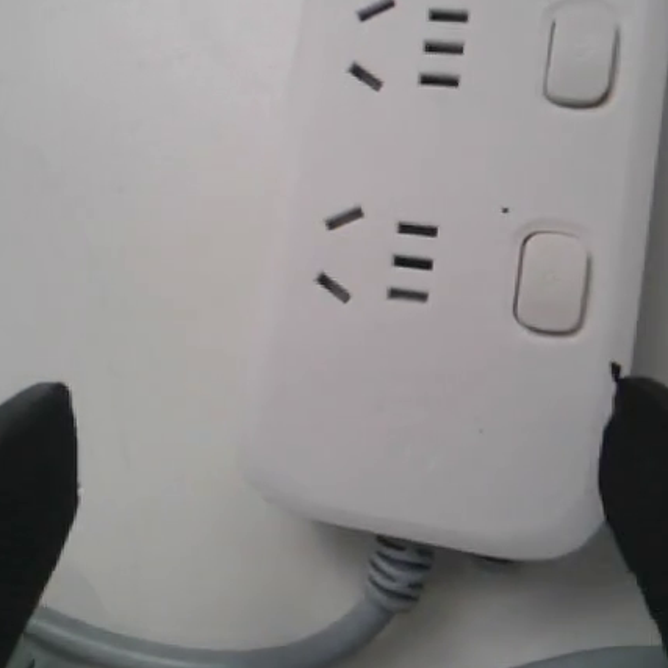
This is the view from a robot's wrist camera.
The move that takes the tool tip to the power strip at x=481, y=75, in its own frame, is 2.5 cm right, 5.4 cm up and 4.4 cm forward.
